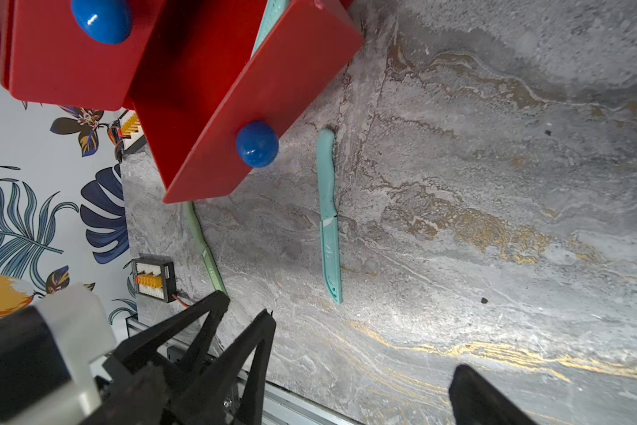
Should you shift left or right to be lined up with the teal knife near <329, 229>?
Right.
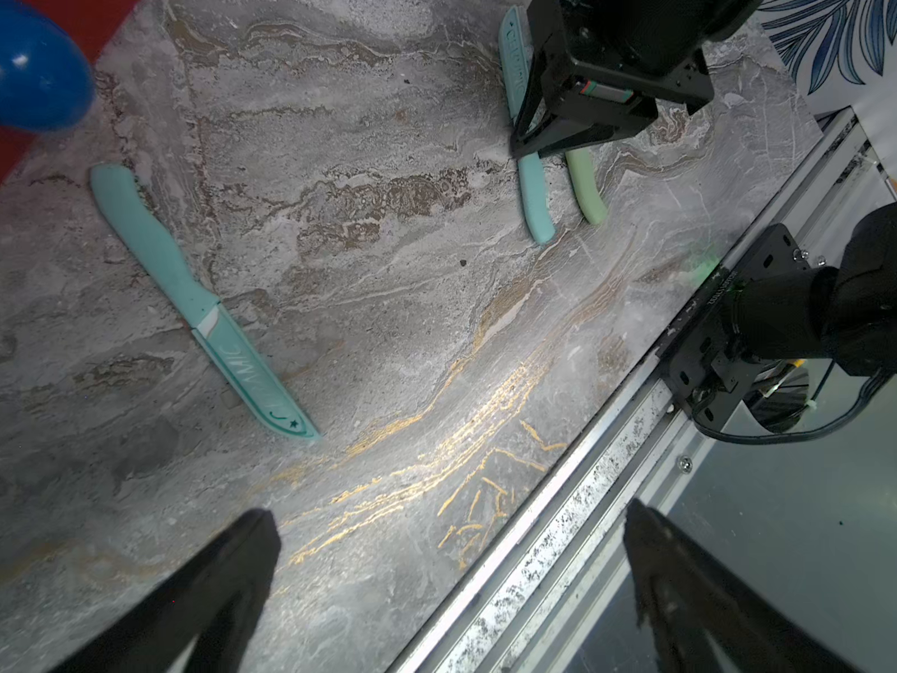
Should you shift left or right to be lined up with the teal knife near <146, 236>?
Left.
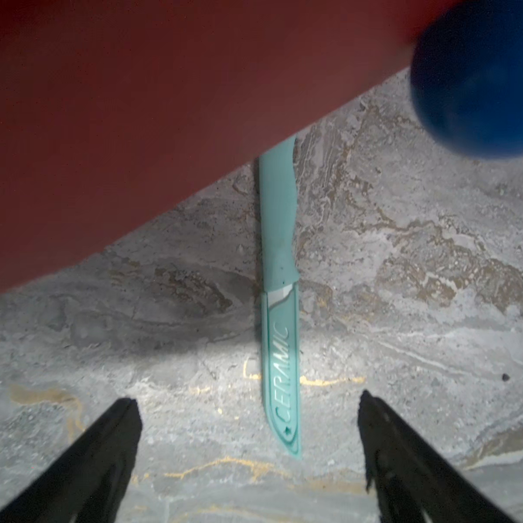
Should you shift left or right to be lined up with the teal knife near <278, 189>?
Right.
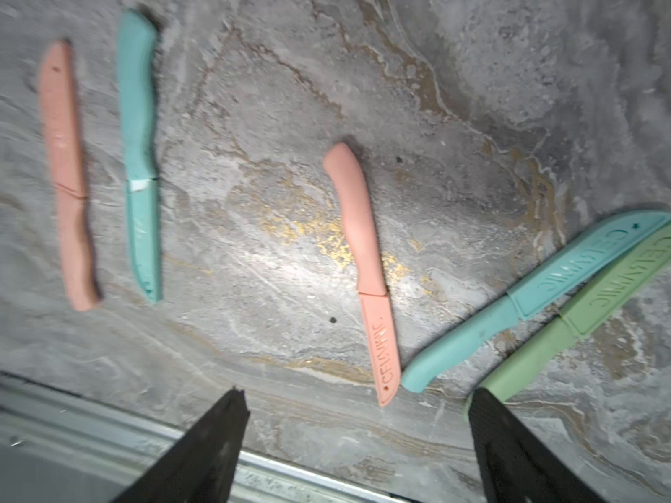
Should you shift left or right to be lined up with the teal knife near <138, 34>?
Left.
